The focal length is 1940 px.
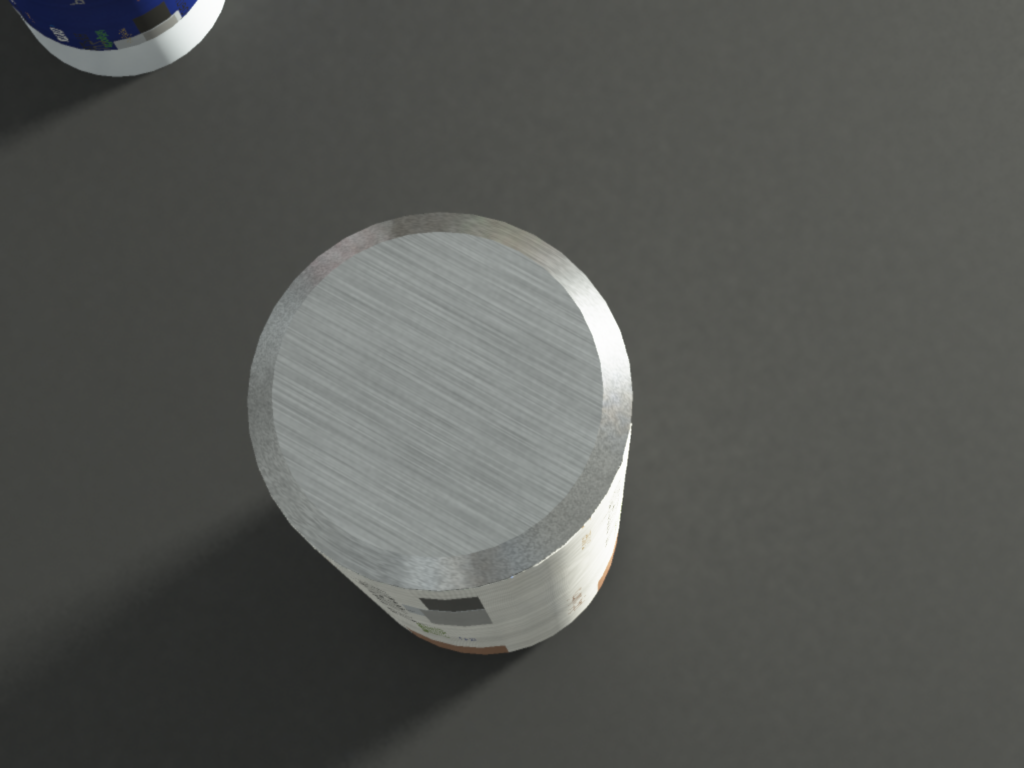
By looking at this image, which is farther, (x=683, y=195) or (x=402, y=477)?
(x=683, y=195)

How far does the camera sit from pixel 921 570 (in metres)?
0.388

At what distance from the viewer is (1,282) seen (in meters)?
0.408

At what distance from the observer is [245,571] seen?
15.49 inches

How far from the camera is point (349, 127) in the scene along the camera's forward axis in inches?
16.22

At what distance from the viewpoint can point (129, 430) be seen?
400 mm

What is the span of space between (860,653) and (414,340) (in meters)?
0.158

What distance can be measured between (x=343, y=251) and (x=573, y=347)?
3.5cm

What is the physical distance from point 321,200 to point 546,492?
16.5 centimetres

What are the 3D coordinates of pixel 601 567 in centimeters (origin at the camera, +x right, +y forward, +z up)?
(1.6, 34.9, -3.3)

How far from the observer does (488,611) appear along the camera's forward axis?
296 millimetres

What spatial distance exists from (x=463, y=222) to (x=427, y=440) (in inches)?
1.24

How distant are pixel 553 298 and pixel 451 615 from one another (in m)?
0.060

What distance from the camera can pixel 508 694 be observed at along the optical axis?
1.268 ft

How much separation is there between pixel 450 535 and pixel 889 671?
0.510 ft

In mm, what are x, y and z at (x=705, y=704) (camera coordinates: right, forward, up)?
(38, 385, -64)

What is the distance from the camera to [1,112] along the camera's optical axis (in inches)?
16.36

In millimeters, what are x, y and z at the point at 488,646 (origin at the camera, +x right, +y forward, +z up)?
(-4, 364, -49)

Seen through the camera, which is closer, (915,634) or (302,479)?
(302,479)

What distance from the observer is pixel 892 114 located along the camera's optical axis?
40.8cm

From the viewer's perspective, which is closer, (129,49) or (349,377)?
(349,377)
